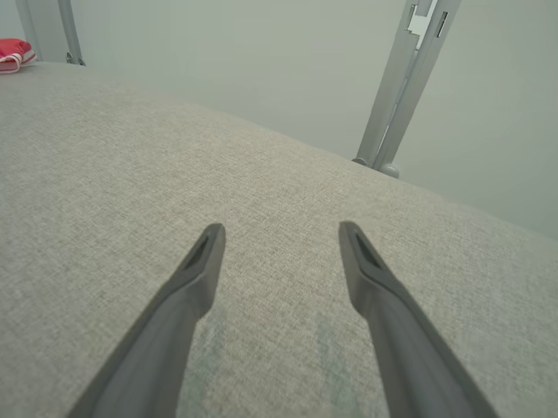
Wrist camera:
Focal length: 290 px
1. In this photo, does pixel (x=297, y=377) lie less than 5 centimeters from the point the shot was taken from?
no
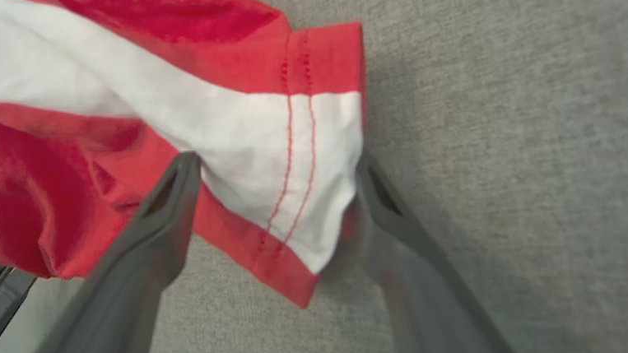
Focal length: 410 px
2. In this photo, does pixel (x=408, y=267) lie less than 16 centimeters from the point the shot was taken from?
yes
